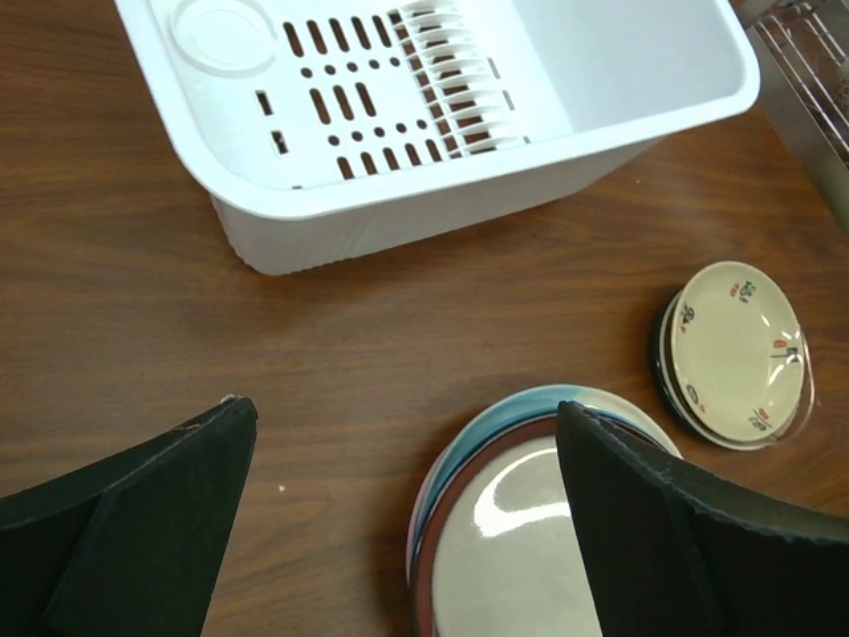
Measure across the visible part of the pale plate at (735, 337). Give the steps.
True size ≈ 15.3 cm
Edges: (737, 263), (737, 441)
Size in pixels = 441 − 263 = 178 px
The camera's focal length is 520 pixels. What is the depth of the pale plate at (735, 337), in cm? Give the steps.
Distance from the camera = focal length × true size ÷ size in pixels = 520 × 15.3 ÷ 178 = 44.7 cm
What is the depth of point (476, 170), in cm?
23.2
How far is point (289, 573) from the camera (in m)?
0.318
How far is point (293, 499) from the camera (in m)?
0.329
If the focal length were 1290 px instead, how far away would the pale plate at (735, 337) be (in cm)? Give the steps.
Distance from the camera = focal length × true size ÷ size in pixels = 1290 × 15.3 ÷ 178 = 110.9 cm
